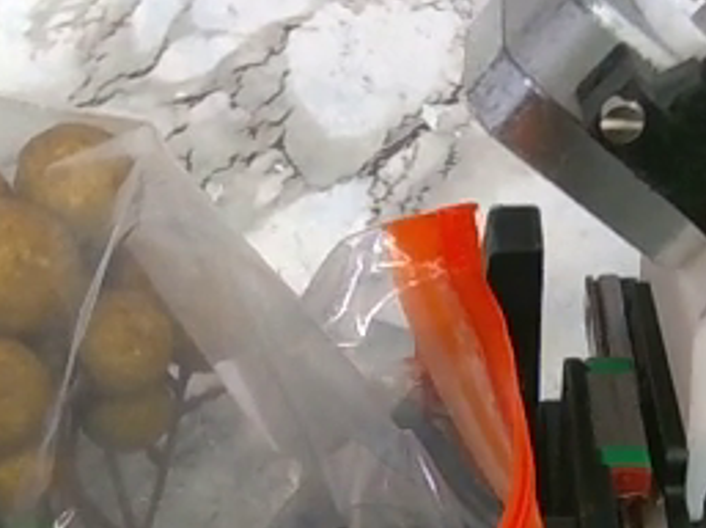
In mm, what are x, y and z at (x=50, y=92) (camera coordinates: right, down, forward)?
(-85, -47, 319)

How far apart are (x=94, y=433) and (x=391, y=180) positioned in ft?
0.438

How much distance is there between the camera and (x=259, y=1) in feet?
1.149

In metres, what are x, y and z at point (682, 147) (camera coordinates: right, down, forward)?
(0.043, -0.015, 0.142)

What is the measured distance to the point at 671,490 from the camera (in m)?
0.158

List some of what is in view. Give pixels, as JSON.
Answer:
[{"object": "orange-red zip strip", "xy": [512, 446]}, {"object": "clear zip-top bag", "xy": [223, 430]}]

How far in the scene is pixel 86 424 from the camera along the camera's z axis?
0.253 meters

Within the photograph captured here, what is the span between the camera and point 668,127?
14.1 centimetres

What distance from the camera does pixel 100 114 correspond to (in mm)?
316

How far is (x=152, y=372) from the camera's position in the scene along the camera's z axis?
0.837 ft

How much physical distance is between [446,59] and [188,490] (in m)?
0.180

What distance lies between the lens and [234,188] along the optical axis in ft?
1.071

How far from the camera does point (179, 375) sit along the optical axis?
0.838 ft
